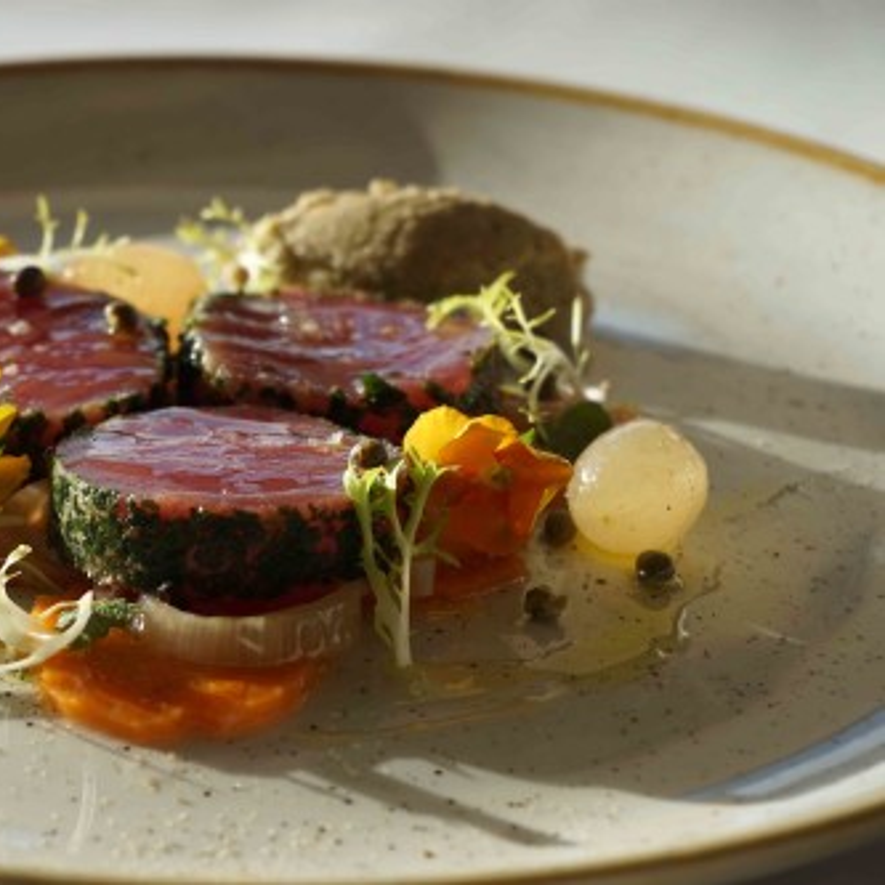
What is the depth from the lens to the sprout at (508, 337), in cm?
41.9
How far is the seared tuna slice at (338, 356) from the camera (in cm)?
42.0
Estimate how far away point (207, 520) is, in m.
0.377
